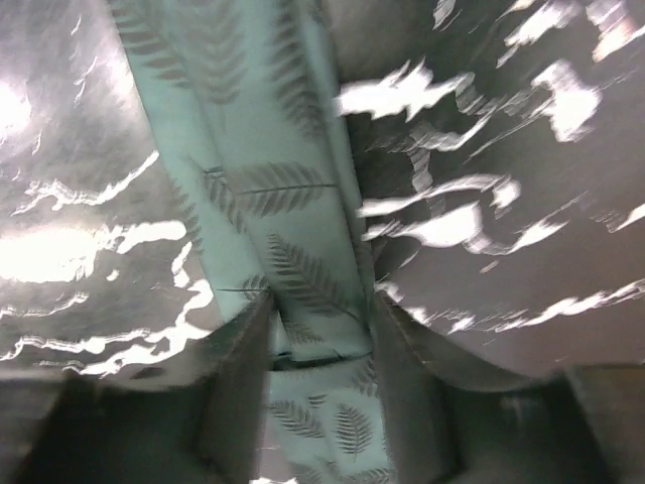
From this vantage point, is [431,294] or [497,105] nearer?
[497,105]

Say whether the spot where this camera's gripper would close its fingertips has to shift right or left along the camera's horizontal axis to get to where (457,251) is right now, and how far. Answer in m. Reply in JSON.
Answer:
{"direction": "right", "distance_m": 0.048}

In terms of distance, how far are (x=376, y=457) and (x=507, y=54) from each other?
174 mm

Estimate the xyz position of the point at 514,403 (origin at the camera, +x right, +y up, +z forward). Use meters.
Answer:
(0.019, -0.016, 0.040)

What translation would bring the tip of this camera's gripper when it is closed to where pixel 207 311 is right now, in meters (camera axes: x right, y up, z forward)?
(-0.047, -0.007, 0.010)

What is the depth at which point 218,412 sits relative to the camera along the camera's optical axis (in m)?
0.066

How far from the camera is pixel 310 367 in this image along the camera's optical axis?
158 millimetres

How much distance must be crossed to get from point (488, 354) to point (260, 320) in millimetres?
105

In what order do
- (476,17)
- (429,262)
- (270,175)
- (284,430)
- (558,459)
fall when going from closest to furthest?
(558,459) → (476,17) → (270,175) → (429,262) → (284,430)

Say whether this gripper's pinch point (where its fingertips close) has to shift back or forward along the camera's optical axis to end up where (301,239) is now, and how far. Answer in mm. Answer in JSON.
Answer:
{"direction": "back", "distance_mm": 18}

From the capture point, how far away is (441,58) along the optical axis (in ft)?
0.346

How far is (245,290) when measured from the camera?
0.147 m

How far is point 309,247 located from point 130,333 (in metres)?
0.095

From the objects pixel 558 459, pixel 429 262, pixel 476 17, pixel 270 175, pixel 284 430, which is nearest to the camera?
pixel 558 459

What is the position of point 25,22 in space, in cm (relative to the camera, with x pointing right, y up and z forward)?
(-8.1, 6.0, 10.5)

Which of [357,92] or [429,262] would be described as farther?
[429,262]

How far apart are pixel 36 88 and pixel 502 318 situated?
0.579 ft

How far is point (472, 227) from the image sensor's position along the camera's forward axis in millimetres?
133

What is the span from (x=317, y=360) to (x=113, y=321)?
0.289ft

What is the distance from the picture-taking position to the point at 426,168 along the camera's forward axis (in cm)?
12.3

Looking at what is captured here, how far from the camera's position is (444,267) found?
0.469 ft

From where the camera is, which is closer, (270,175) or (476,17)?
(476,17)

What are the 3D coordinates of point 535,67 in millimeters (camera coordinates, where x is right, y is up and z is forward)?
(57, 48, 106)

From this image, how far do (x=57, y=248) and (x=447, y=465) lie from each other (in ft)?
0.494

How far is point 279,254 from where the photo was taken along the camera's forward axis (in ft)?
0.441

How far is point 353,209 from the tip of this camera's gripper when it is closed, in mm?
40

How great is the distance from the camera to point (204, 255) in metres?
0.143
